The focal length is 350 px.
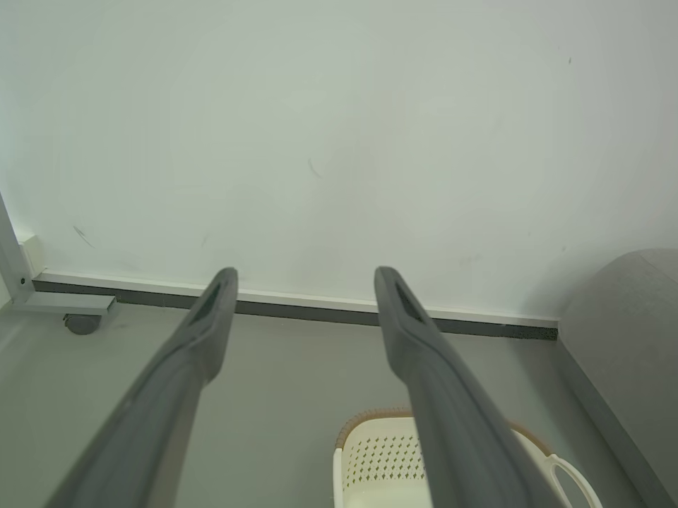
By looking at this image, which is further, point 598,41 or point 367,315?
point 367,315

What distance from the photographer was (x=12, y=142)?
1.702ft

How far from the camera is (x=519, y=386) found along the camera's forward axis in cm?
72.8

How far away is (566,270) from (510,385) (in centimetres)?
27.1

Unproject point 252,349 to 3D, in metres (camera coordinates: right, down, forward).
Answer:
(-0.172, 0.190, 0.674)

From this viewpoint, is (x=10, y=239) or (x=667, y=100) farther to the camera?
(x=667, y=100)

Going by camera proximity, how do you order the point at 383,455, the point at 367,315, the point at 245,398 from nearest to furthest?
the point at 383,455
the point at 245,398
the point at 367,315

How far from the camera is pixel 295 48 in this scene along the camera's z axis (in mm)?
509

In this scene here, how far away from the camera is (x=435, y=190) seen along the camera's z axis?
0.65 meters

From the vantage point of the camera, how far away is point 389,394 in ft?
2.14

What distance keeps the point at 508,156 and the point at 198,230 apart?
0.58m

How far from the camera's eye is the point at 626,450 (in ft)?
1.87

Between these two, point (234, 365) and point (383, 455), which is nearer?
point (383, 455)

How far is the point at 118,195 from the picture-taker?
1.930ft

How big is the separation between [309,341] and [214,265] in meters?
0.25

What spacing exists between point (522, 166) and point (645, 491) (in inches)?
21.20

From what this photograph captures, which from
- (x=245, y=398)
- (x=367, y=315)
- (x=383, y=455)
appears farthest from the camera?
(x=367, y=315)

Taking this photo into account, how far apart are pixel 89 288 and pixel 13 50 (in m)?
0.45

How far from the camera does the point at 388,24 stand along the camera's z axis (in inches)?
19.98

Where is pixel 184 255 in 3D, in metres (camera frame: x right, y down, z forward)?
(-0.309, 0.002, 0.662)

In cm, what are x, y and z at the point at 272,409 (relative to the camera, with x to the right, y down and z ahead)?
(-11.3, 26.3, 57.7)

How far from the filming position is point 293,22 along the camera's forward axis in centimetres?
49.2

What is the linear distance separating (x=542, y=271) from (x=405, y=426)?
19.23 inches
